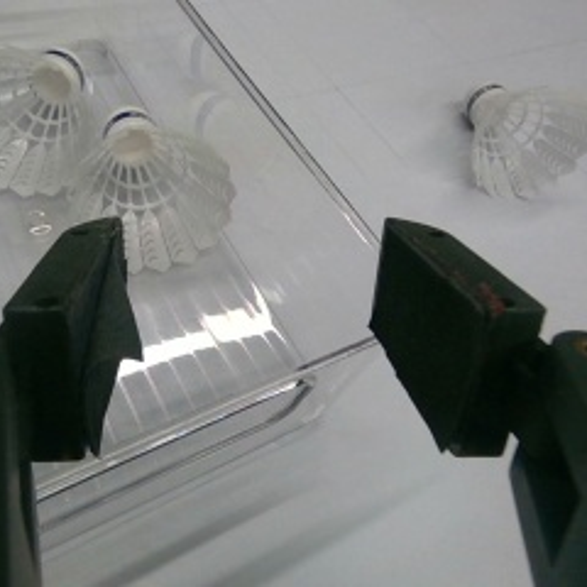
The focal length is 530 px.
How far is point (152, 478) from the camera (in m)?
0.18
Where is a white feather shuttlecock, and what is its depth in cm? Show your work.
Pixel: (13, 113)
Opposite edges: (14, 50), (14, 191)
Size in the image = 191 - 50 = 141 px
Physical size ≈ 6.0 cm
Distance = focal length * physical size / size in the image = 530 * 6.0 / 141 = 22.6 cm
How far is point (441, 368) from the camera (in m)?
0.09
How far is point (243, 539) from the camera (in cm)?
17.8
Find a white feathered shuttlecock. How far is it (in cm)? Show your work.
Pixel: (531, 123)
Opposite edges: (522, 195), (532, 88)
Size in the image = sqrt((532 - 522)^2 + (195 - 88)^2) = 107 px
Physical size ≈ 5.9 cm
Distance = focal length * physical size / size in the image = 530 * 5.9 / 107 = 29.2 cm
